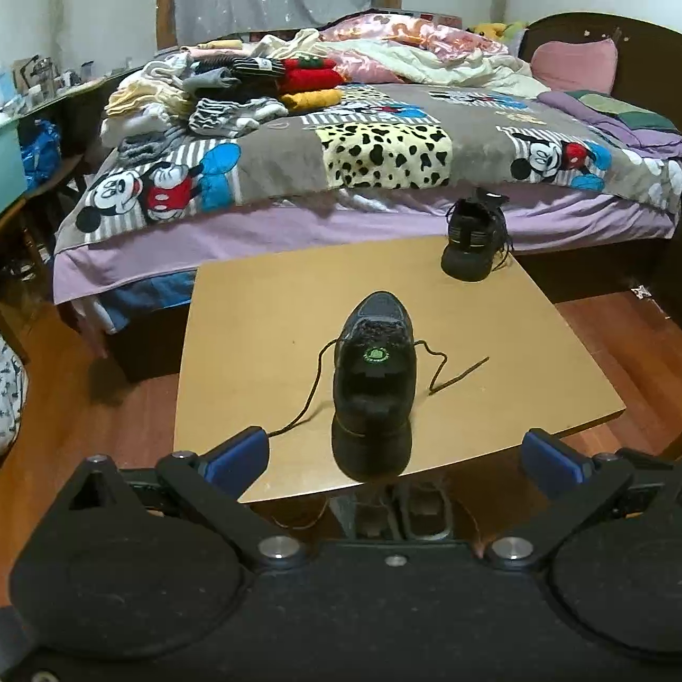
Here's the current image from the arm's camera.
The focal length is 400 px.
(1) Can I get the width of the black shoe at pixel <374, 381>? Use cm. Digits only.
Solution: 9.3
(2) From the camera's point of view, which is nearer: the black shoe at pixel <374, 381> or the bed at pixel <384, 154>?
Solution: black shoe
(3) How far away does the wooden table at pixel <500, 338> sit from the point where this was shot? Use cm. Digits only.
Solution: 61.3
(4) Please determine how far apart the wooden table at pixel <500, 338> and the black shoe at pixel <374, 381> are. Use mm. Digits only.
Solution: 271
